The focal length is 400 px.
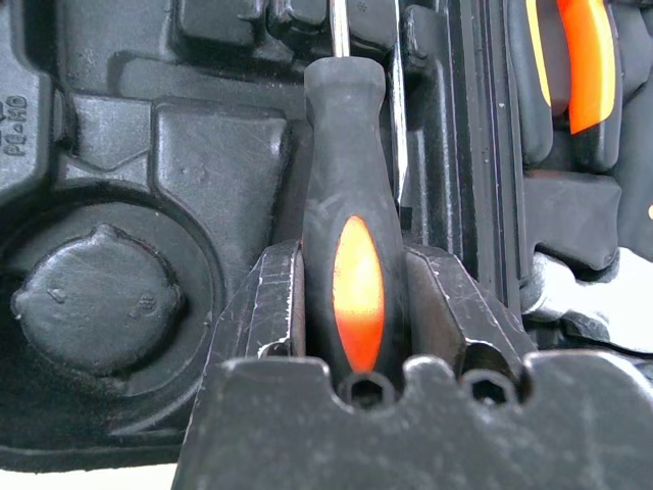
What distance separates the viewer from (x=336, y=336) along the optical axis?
76mm

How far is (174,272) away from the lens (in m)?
0.094

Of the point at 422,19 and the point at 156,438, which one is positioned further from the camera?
the point at 422,19

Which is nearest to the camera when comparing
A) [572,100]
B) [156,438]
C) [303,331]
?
[303,331]

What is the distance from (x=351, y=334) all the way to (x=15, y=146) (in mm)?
79

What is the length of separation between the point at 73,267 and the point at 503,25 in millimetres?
146

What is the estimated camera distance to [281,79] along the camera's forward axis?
116 millimetres

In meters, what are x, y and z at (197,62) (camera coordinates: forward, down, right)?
(0.109, -0.049, -0.034)

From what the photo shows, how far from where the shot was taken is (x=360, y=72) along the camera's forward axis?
9.0 centimetres

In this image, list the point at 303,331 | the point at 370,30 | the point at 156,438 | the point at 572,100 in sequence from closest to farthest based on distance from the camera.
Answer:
1. the point at 303,331
2. the point at 156,438
3. the point at 370,30
4. the point at 572,100

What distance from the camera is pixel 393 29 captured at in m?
0.124

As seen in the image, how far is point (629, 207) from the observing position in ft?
0.488

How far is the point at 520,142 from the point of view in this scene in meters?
0.133

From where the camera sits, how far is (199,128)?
0.098 metres

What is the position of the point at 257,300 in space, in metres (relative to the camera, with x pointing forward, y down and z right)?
(0.066, 0.010, -0.011)

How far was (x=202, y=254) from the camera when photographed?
0.097m

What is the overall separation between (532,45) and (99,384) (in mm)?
165

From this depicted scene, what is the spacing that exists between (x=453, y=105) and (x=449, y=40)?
21 mm

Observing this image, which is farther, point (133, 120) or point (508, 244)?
point (508, 244)

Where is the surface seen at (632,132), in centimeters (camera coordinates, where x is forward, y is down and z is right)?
(15.2, -4.2, 11.8)

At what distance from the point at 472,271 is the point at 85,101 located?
4.34 inches

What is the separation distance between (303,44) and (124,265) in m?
0.077

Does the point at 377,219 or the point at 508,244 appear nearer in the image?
the point at 377,219
